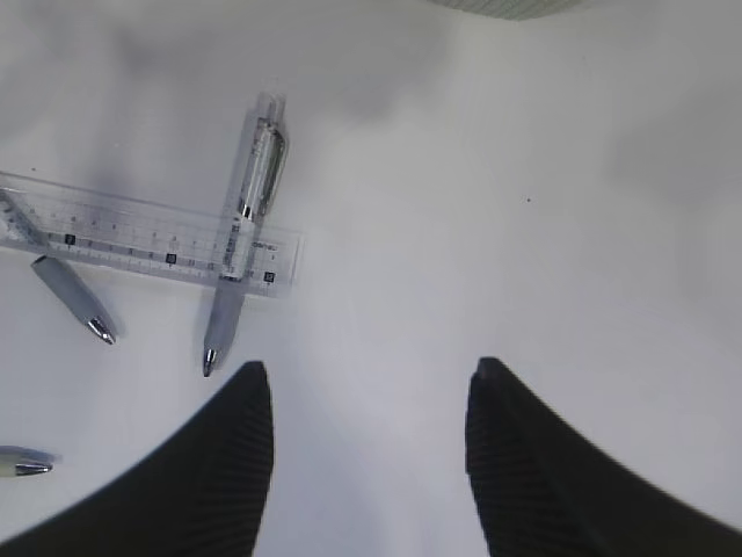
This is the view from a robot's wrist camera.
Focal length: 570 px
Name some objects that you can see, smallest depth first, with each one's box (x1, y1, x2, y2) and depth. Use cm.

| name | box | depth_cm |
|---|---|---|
| clear plastic ruler | [0, 172, 301, 297] | 28.6 |
| grey pen | [203, 99, 286, 377] | 29.1 |
| grey pen | [0, 189, 116, 345] | 29.2 |
| grey pen | [0, 448, 53, 478] | 30.1 |

